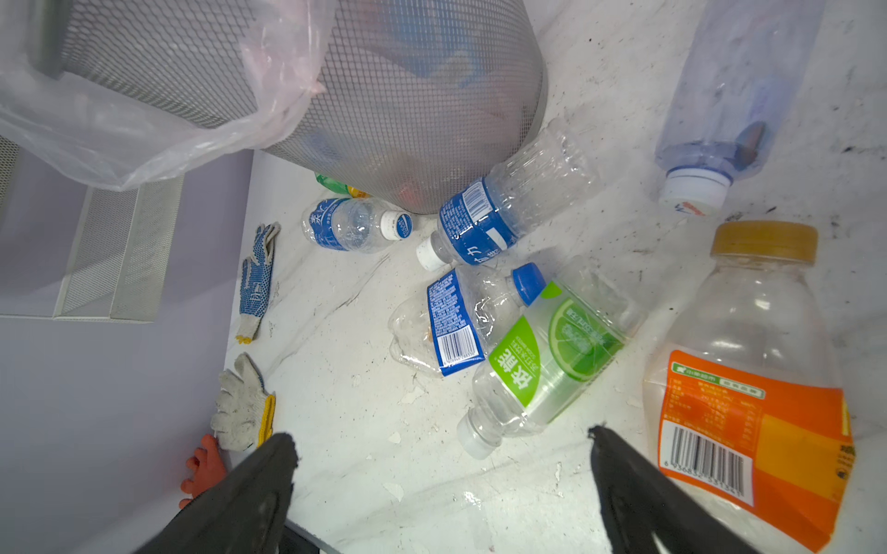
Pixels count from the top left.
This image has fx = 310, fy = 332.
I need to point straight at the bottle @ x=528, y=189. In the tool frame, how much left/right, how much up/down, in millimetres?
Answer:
70 mm right / 32 mm up
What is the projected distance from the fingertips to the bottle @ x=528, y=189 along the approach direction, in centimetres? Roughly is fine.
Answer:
17 cm
